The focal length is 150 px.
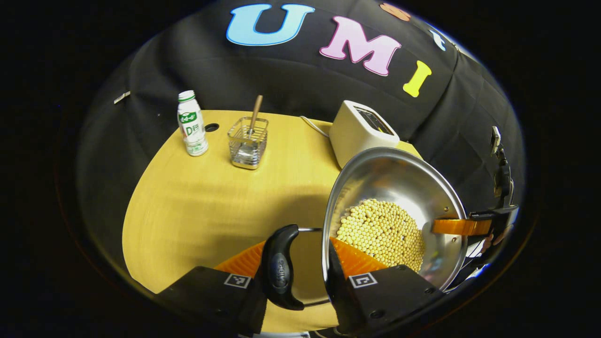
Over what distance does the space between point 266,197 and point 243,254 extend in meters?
0.23

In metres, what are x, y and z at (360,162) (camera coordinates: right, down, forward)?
(0.066, -0.013, 0.169)

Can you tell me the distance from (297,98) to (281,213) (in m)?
0.56

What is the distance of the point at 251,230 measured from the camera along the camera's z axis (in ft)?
0.84

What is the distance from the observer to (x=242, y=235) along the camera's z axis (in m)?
0.24

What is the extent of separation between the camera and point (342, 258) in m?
0.09

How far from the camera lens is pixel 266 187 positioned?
335 mm

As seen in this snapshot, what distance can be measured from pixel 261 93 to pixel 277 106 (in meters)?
0.11

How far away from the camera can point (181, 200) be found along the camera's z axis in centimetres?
24.3

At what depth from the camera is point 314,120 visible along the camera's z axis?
0.60 metres

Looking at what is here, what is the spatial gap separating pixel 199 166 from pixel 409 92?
3.410ft

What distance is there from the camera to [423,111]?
0.71 m

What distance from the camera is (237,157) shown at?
328mm

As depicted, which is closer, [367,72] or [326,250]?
[326,250]

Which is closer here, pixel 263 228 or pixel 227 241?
pixel 227 241

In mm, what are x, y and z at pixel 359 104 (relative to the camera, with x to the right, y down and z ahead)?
(184, -255, 435)

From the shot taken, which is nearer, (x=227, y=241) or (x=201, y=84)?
(x=227, y=241)

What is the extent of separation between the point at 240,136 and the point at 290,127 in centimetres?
23.8

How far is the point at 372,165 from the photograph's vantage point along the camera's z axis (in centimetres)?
18.6

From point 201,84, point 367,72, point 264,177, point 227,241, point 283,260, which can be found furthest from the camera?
point 367,72

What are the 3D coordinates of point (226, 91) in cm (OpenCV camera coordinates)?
(-33.1, -39.2, 49.3)

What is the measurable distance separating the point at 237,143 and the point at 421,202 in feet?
1.29

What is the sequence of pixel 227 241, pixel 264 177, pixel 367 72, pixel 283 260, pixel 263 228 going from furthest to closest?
pixel 367 72, pixel 264 177, pixel 263 228, pixel 227 241, pixel 283 260
